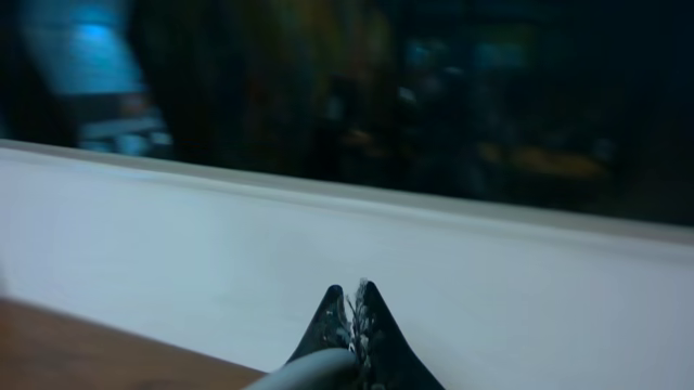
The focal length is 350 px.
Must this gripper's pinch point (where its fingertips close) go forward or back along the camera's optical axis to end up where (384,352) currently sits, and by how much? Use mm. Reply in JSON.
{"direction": "back", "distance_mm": 33}

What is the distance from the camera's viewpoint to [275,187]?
54.2 cm

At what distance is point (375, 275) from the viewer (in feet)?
1.75

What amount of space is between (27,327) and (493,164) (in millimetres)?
981

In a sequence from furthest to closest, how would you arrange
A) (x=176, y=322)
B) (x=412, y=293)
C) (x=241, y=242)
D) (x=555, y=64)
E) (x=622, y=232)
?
(x=176, y=322), (x=241, y=242), (x=412, y=293), (x=622, y=232), (x=555, y=64)

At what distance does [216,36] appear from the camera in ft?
1.57

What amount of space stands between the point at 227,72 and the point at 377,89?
215 mm

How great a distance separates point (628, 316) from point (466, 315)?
20.2 centimetres

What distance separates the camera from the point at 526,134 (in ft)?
1.39

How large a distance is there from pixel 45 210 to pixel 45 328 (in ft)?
0.88

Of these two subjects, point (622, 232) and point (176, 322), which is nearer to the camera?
point (622, 232)

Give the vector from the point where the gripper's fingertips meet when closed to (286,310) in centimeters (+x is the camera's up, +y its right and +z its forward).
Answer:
(-16.4, -9.7, 50.1)

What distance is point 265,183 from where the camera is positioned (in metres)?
0.55

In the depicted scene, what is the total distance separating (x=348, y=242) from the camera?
0.53 metres

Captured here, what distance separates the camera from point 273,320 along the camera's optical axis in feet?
2.00

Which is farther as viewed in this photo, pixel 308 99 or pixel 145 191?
pixel 145 191

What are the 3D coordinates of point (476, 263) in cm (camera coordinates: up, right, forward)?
(-9.8, 18.6, 49.1)

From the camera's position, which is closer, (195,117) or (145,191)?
(195,117)

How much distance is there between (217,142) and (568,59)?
1.548 ft

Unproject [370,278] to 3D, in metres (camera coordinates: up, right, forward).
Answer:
(-0.131, 0.040, 0.538)

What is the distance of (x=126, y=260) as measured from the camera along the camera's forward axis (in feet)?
2.20

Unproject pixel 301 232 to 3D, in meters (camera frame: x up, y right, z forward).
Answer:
(-0.060, -0.065, 0.547)

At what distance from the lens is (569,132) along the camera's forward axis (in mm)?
409

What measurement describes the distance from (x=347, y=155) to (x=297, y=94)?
0.11 meters

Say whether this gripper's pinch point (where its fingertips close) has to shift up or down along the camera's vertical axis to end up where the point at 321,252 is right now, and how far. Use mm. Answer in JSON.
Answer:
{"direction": "down", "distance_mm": 58}

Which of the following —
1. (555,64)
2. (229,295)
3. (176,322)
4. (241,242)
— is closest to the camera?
(555,64)

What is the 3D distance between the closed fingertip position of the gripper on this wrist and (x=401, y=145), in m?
0.39
